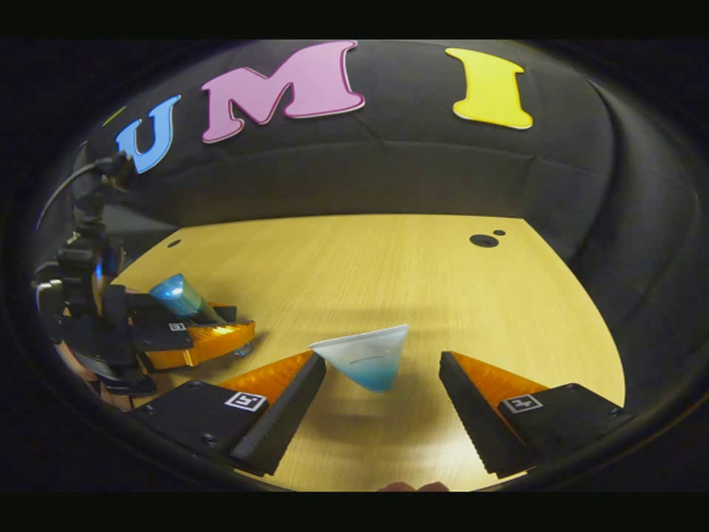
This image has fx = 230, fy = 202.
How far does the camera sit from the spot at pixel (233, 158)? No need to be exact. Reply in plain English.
The camera is 43 cm from the spot at pixel (233, 158).
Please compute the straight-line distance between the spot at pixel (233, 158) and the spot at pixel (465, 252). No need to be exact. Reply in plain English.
They're about 59 cm apart.
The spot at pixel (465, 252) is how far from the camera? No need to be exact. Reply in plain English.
Roughly 32 cm.
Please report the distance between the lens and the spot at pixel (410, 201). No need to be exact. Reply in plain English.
48 cm, roughly.
